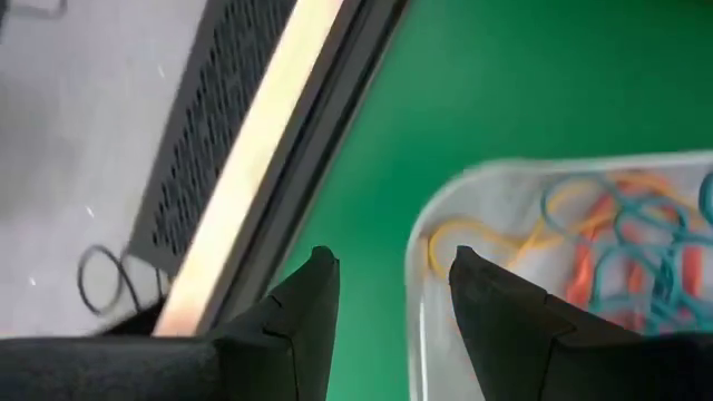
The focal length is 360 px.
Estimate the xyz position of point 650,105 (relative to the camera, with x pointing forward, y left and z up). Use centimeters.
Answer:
(14.4, -11.7, 4.0)

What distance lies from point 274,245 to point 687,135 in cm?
17.9

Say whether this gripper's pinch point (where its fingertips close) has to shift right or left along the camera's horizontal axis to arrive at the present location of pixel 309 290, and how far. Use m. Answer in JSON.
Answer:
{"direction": "left", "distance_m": 0.021}

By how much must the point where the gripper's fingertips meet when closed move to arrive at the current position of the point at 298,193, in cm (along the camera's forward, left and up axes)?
(5.2, 3.8, 2.4)

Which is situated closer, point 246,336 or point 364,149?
point 246,336

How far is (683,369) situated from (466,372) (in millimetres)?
144

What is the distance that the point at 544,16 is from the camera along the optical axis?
0.477ft

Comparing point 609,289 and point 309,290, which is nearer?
point 309,290

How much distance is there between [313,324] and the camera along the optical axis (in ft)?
0.231

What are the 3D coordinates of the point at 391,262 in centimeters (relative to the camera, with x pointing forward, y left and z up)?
(16.8, -1.5, -2.7)

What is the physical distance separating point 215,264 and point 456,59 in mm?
141

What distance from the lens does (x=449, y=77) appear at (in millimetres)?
155

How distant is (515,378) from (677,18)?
15.8 centimetres

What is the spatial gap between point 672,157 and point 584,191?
3.5 cm

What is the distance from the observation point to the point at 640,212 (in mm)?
148

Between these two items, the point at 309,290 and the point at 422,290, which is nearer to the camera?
the point at 309,290

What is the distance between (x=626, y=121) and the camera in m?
0.146

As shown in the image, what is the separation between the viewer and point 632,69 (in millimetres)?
143

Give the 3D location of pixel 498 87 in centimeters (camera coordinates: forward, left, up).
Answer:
(15.2, -5.9, 4.9)

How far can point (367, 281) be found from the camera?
6.73 inches

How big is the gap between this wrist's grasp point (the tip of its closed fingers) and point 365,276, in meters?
0.063

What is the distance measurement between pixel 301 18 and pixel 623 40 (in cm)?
13.1

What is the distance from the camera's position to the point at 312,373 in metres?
0.071

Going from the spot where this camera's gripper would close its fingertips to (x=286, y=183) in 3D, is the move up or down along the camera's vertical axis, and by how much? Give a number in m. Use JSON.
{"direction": "up", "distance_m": 0.028}

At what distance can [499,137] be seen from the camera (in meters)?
0.154
